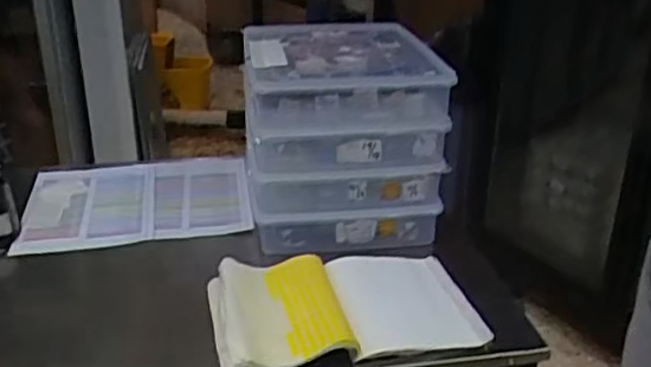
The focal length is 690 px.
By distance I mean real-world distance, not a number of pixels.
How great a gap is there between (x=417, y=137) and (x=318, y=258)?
0.746 feet

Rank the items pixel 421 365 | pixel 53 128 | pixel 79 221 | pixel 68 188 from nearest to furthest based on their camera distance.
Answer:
pixel 421 365 → pixel 79 221 → pixel 68 188 → pixel 53 128

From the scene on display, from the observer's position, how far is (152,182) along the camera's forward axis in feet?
4.244

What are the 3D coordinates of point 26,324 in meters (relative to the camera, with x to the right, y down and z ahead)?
(-0.431, 0.204, 1.003)

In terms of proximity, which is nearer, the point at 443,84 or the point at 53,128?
the point at 443,84

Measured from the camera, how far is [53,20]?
163.7 centimetres

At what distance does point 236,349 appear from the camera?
78.5 cm

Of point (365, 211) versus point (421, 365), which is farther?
point (365, 211)

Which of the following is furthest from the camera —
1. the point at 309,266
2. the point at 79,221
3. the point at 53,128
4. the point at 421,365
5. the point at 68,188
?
the point at 53,128

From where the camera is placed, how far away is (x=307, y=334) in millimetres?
842

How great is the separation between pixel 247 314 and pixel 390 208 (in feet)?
1.006

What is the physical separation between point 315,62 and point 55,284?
0.547 meters

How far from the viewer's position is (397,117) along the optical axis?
100.2 cm

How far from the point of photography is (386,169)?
3.353 ft

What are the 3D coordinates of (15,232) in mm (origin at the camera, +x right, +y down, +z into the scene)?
(-472, 75, 1061)

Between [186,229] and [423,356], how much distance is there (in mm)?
470

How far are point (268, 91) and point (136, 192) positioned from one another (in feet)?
1.343

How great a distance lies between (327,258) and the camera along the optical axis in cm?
106.0

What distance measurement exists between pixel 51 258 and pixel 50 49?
2.855ft

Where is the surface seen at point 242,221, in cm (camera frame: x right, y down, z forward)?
(-13.8, 6.4, 114.8)

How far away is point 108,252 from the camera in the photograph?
1.057m

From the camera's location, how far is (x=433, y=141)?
1.023 metres

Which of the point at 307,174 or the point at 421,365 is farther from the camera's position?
the point at 307,174
